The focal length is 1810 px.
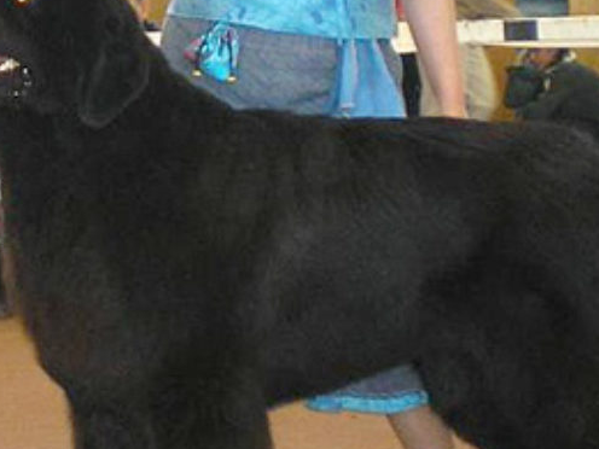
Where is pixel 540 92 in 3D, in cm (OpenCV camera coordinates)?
(137, -75, 1030)

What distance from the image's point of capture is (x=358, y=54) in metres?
3.37

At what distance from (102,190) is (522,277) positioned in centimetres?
72

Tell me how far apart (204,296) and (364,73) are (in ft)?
2.40

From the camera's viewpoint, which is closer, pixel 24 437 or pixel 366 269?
pixel 366 269

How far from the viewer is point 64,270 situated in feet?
9.29

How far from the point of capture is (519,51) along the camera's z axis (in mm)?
11262

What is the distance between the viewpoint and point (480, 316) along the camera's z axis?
119 inches

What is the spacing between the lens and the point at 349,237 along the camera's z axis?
2.94 m

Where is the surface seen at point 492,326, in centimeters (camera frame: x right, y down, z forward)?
(32, 17, 303)

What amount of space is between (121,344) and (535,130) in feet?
2.73

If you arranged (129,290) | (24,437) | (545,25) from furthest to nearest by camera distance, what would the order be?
(545,25), (24,437), (129,290)

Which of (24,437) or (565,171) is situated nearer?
(565,171)

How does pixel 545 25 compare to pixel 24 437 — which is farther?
pixel 545 25

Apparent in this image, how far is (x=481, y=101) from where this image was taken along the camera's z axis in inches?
280

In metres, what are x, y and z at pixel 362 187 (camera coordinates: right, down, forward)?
(0.10, -0.06, 2.96)

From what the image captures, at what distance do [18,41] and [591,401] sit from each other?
3.69 ft

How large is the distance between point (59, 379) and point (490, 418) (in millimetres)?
803

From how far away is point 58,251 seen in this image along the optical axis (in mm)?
2840

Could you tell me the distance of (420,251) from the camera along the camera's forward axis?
298cm

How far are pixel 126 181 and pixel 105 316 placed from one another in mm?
216

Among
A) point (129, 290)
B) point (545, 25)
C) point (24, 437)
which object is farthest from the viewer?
point (545, 25)

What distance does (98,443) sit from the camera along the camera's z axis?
9.79 ft
